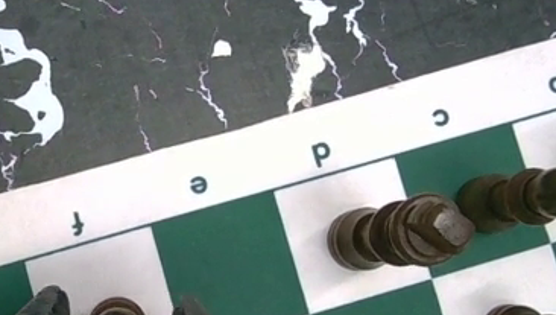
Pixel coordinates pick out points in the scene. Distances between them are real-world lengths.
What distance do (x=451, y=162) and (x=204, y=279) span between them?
8.0 cm

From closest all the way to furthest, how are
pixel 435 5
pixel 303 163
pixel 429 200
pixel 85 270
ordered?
pixel 429 200, pixel 85 270, pixel 303 163, pixel 435 5

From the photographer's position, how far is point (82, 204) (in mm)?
180

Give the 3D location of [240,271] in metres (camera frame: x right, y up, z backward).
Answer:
(-0.011, -0.032, -0.187)

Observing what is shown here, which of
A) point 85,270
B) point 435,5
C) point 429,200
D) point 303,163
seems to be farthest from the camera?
point 435,5

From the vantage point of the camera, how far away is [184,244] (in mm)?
185

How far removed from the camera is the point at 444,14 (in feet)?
0.714

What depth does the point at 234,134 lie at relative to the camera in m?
0.194

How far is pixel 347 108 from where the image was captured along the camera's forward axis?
0.204m

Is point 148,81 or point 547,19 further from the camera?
point 547,19

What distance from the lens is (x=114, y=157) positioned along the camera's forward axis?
0.186 metres

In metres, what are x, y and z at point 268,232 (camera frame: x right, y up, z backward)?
(-0.003, -0.021, -0.191)

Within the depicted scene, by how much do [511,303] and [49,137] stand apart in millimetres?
141

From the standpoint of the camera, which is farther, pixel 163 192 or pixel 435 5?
pixel 435 5

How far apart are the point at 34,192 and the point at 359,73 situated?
102 millimetres

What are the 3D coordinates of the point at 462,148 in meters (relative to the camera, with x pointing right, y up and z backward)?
(0.052, 0.002, -0.210)

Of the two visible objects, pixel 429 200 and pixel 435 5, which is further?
pixel 435 5

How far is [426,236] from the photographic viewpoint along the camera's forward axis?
0.492 ft

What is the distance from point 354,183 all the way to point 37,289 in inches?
3.78

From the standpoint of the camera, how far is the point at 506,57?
0.219m

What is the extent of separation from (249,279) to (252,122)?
4.6cm

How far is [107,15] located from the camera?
19.4 centimetres

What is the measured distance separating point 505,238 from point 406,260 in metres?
0.063
